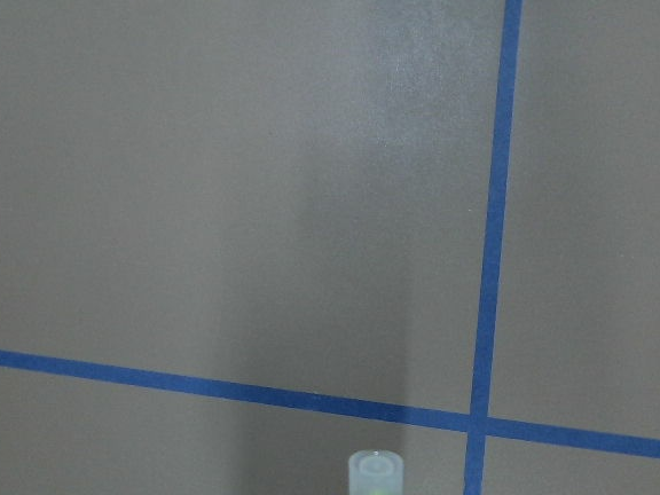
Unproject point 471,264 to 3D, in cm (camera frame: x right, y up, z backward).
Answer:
(8.3, -1.0, -31.0)

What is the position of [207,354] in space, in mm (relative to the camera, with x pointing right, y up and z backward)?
(-74, -65, -323)

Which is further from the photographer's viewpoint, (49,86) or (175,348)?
(49,86)

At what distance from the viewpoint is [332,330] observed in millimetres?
315

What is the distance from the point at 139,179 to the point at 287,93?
110mm

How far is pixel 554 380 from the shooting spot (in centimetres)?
29.7

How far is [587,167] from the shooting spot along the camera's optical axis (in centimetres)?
30.8

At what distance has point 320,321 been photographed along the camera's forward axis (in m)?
0.317

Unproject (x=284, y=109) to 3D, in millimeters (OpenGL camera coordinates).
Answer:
(-29, 87, -334)

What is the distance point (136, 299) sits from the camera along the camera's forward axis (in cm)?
33.2

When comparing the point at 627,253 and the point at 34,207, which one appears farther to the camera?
the point at 34,207

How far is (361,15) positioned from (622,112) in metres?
0.168

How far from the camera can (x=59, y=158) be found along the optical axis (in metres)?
0.349

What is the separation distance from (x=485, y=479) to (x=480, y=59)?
24.7 cm

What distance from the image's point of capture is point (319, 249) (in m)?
0.322

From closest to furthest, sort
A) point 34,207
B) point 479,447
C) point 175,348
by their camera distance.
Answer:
point 479,447, point 175,348, point 34,207

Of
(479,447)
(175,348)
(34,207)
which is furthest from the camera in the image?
(34,207)

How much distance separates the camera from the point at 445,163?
31.8 centimetres

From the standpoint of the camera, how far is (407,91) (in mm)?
326

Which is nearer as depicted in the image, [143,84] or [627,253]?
[627,253]

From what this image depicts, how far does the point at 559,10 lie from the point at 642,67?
59mm

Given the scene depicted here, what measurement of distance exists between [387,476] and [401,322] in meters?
0.154

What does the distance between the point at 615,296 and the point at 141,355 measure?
28.3 centimetres
